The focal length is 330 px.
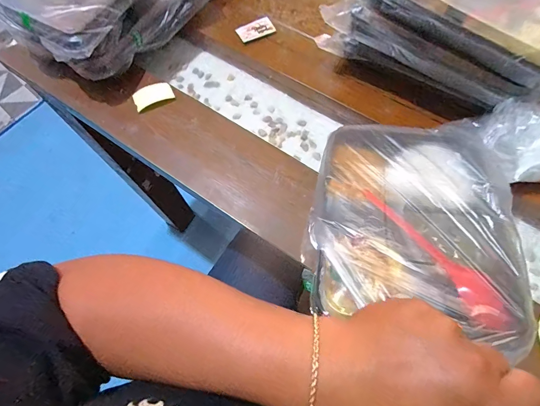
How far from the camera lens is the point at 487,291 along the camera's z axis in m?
0.263

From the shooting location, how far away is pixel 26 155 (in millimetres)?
1442

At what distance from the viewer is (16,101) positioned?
1.519 meters

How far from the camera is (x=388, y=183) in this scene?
33.0 centimetres

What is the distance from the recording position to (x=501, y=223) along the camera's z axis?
29.5cm

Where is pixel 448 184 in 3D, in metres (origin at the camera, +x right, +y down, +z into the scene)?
(0.173, -0.018, 0.322)

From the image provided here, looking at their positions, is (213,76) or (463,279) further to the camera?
(213,76)

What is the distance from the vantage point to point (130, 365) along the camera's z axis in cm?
21.5

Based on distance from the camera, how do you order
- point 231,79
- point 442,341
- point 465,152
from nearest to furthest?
point 442,341 < point 465,152 < point 231,79

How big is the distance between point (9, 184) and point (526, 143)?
179.6 centimetres

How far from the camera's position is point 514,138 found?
34.0 cm

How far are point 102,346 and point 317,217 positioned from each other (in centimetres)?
20.0

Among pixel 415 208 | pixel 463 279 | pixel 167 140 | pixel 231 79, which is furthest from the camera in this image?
pixel 231 79

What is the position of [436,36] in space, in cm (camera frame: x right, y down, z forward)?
(17.7, -17.8, 35.4)

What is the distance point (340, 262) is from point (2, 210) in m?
1.766

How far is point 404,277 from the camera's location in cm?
27.0

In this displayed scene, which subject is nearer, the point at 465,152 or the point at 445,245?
the point at 445,245

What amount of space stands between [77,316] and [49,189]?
168.5 cm

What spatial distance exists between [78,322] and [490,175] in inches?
14.60

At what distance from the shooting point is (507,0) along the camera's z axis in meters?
0.337

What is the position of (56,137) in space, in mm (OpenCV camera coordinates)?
(-959, -295, 1495)
